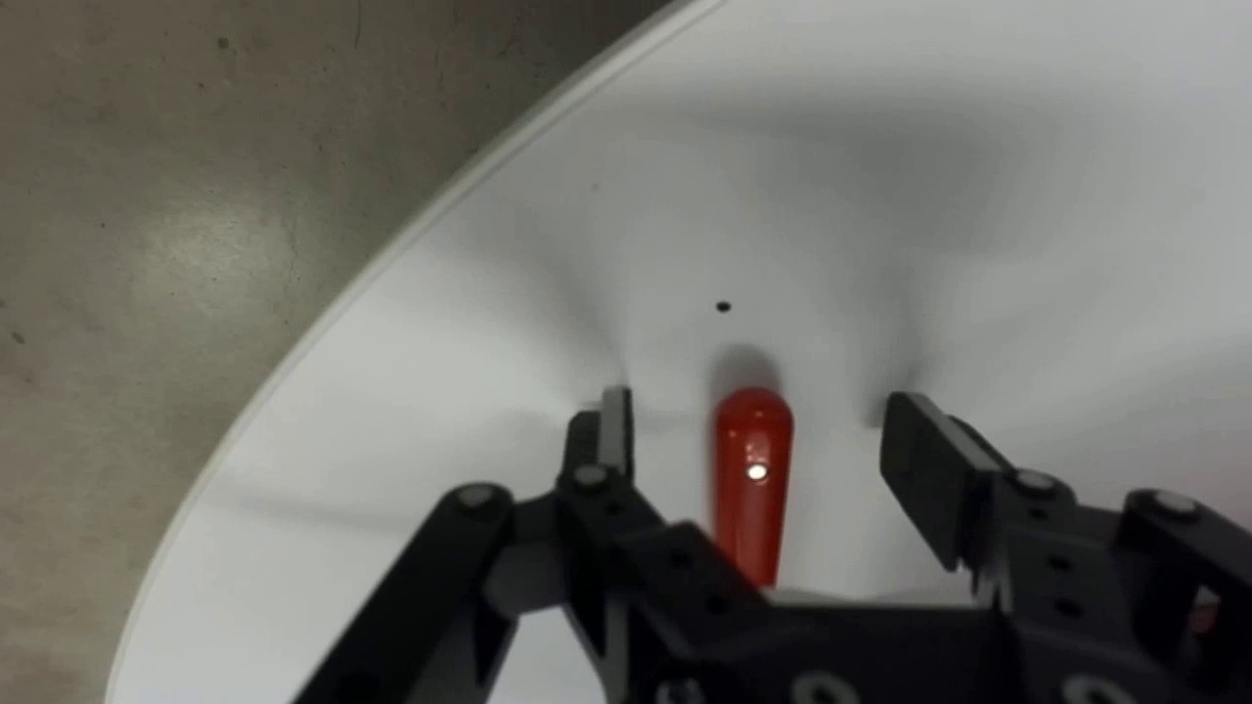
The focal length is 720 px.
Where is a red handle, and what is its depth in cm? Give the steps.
Position in the image: (752, 489)
Edge pixels: (712, 484), (788, 488)
Apparent size = √((788 − 712)² + (488 − 484)²) = 76 px
True size ≈ 1.7 cm
Distance from the camera = focal length × true size / apparent size = 720 × 1.7 / 76 = 16.1 cm
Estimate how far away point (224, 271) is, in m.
0.976
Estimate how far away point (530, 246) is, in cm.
14.6
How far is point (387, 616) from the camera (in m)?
0.089
